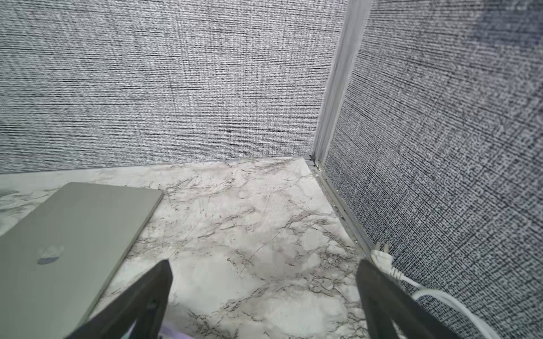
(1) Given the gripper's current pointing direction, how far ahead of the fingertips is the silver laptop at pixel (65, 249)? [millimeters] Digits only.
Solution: 156
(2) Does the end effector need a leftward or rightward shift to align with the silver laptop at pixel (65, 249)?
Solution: left
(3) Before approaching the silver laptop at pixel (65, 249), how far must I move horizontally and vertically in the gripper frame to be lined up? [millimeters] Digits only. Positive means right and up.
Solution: -330, -167
